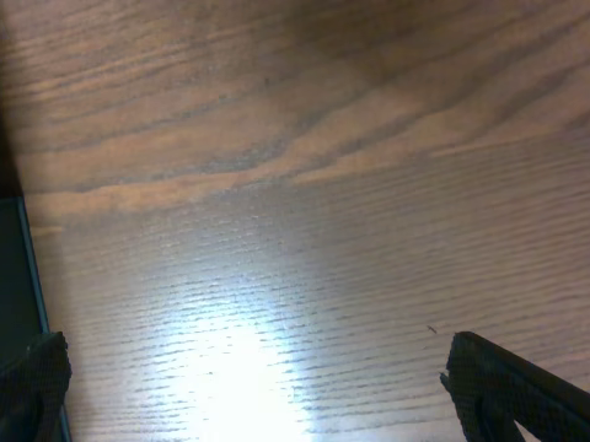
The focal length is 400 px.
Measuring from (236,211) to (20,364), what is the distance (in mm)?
158

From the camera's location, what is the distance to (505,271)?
0.741 feet

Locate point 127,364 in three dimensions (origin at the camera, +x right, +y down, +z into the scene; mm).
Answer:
(-106, 90, 241)

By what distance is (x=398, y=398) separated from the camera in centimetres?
23.8

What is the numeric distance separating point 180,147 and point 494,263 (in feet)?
0.604

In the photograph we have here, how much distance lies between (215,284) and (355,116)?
0.123 meters

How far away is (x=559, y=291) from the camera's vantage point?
226 mm

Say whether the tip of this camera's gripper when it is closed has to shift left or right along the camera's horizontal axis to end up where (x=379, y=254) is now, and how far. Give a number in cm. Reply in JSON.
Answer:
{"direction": "right", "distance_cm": 5.6}

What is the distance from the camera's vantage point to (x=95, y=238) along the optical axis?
231 millimetres

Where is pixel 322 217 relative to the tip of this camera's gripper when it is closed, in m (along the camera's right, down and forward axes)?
(0.025, -0.036, 0.130)

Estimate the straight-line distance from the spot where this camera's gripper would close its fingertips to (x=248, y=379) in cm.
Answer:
15.9

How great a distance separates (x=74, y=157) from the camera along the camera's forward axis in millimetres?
224

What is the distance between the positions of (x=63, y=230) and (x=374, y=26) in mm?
212

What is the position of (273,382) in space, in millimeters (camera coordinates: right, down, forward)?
(-13, 97, 240)

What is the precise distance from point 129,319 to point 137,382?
1.64 inches

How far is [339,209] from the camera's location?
22.4 cm

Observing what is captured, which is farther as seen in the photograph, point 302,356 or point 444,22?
point 302,356

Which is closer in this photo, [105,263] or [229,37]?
[229,37]

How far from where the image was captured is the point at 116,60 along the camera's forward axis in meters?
0.216

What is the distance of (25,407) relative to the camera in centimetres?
7.3

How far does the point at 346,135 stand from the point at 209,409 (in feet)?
0.603

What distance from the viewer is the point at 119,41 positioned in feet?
0.702

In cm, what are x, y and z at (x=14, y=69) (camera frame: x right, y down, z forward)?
(-16.6, -9.0, 21.8)

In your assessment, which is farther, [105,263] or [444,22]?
[105,263]

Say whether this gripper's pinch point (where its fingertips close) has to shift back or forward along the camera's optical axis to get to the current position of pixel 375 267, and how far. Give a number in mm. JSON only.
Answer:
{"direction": "forward", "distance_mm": 133}
